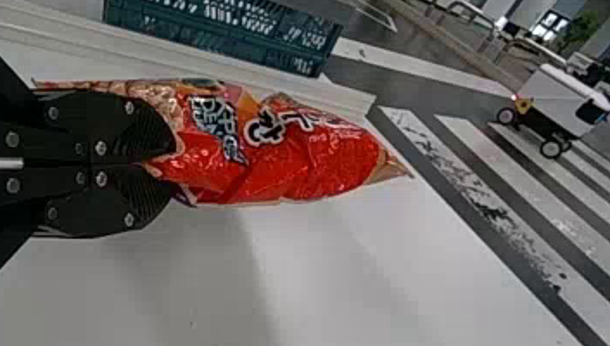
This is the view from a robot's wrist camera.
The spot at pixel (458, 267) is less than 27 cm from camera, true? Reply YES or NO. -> NO.
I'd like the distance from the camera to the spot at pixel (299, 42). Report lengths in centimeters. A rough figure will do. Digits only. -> 52
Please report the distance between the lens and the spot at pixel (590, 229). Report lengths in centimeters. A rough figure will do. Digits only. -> 285
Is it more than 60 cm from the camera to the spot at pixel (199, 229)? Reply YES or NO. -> NO.
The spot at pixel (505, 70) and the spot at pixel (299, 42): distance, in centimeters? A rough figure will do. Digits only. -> 723
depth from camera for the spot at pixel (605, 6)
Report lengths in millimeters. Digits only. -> 10171
